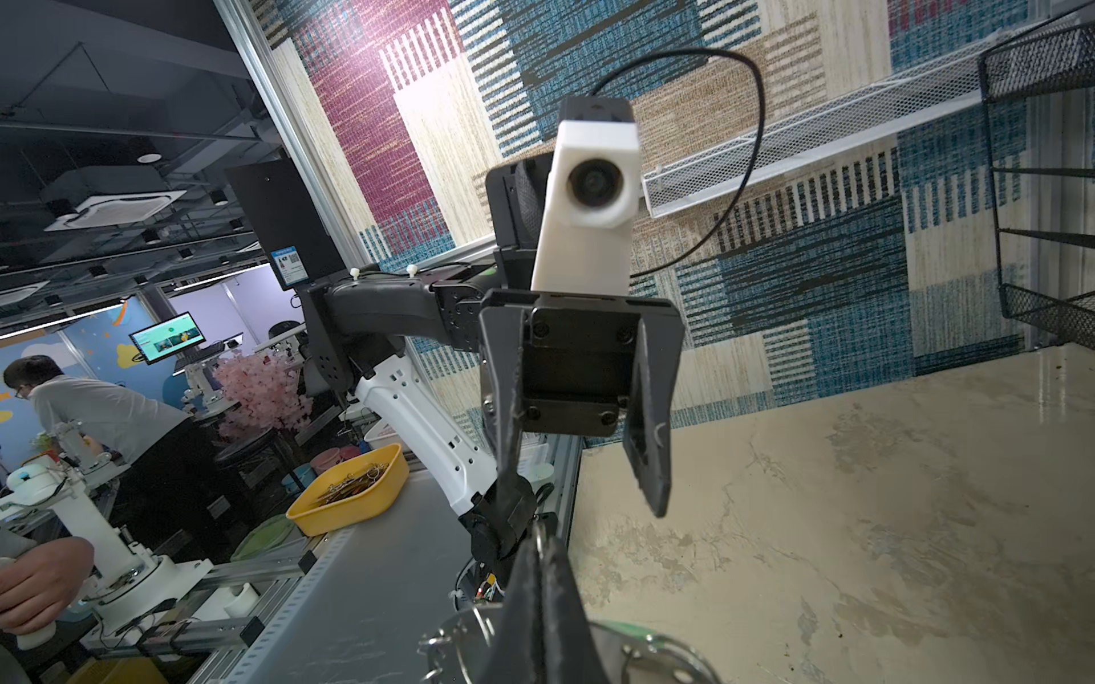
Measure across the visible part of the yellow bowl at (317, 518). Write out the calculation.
Physical size ≈ 26.4 cm
Edge pixels: (287, 517), (408, 470)
Size in pixels = √((408 − 287)² + (517 − 470)²) = 130 px
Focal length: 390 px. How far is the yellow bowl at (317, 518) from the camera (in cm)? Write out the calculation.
Distance = focal length × physical size ÷ size in pixels = 390 × 26.4 ÷ 130 = 79.2 cm
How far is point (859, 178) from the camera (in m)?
0.556
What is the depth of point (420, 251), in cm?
73.3
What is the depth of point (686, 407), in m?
0.734
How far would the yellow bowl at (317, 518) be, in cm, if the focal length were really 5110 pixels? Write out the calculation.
Distance = focal length × physical size ÷ size in pixels = 5110 × 26.4 ÷ 130 = 1037.7 cm
